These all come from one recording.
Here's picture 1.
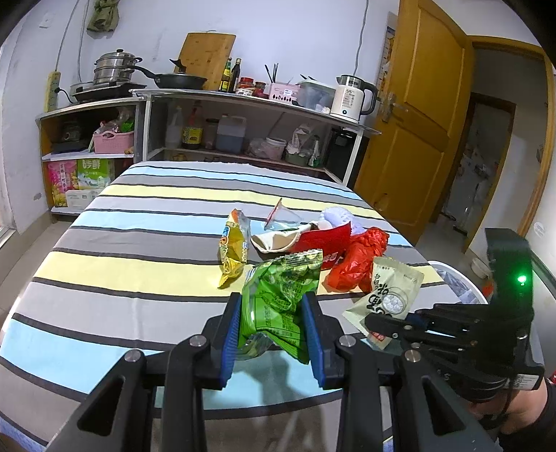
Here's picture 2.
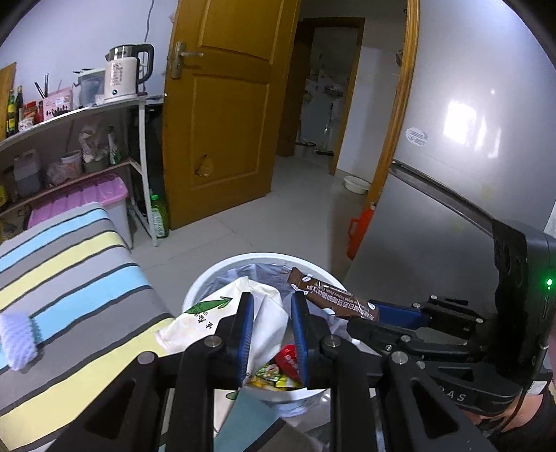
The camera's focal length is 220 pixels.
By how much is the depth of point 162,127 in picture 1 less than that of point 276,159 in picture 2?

1.61 meters

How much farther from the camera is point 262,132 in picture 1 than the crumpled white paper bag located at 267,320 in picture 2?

1.20 meters

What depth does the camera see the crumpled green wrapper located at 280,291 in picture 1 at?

about 0.11 meters

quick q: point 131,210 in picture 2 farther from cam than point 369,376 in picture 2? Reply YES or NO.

YES

